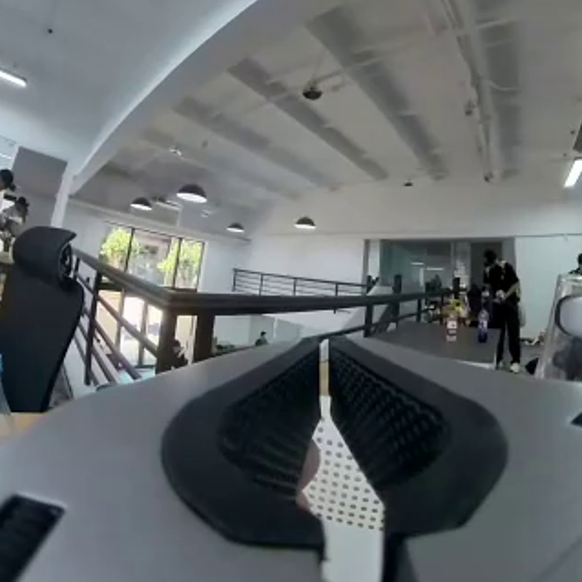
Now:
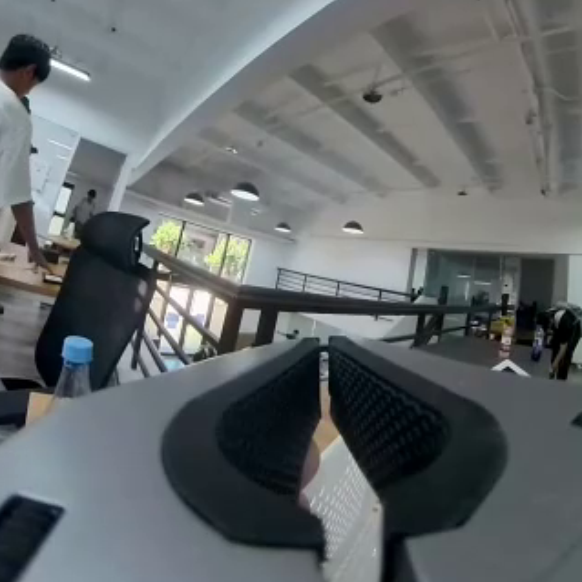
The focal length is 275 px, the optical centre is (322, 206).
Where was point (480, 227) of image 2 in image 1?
[429, 215]
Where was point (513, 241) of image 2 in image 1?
[461, 227]
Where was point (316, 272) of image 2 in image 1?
[272, 270]
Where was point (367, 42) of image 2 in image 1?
[306, 38]
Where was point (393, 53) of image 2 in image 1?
[333, 49]
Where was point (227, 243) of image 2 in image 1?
[179, 247]
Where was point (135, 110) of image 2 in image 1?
[75, 115]
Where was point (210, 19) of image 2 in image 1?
[148, 17]
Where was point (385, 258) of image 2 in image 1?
[339, 251]
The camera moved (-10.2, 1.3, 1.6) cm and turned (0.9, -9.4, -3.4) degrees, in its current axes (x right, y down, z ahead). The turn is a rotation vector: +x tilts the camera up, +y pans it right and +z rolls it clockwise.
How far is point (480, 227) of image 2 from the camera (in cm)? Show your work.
Match in image 1: (429, 215)
Lens distortion: too large to triangulate
Depth by eye: about 556.0 cm
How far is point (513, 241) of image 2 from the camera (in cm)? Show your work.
Match in image 1: (461, 227)
Lens distortion: too large to triangulate
Depth by eye: about 504.8 cm
